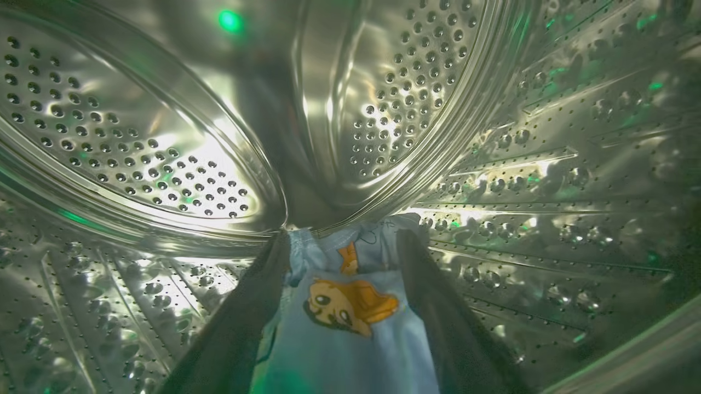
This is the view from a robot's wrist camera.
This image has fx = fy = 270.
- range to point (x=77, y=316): 18.7 centimetres
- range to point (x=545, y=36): 22.5 centimetres
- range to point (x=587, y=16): 20.2 centimetres
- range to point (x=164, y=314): 21.6 centimetres
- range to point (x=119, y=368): 17.9 centimetres
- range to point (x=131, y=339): 19.6 centimetres
